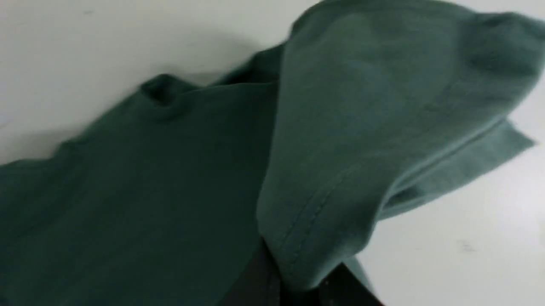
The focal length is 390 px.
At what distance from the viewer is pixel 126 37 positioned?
39.4cm

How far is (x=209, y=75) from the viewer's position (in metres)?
0.383

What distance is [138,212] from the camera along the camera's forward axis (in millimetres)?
340

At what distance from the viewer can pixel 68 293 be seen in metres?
0.320

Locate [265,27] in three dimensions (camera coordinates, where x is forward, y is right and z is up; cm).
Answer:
(37.9, -1.5, 13.0)

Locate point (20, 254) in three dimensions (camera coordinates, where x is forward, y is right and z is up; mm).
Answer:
(335, -225, -82)

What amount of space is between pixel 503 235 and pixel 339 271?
30.4cm

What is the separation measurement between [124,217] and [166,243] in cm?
4.8

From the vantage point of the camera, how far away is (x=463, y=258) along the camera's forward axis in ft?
1.103

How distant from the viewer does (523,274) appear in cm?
32.8

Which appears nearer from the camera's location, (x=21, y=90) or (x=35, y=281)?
(x=35, y=281)

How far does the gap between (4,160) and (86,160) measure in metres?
0.104

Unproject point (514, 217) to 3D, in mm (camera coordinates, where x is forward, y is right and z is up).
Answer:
(333, 200, -49)

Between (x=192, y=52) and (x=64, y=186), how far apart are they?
0.577 ft

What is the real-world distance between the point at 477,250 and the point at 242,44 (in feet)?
0.942

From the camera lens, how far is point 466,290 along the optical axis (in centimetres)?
33.3

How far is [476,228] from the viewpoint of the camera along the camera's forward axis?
33.7 centimetres

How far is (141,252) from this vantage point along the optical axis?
327mm

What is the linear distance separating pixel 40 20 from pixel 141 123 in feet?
0.551
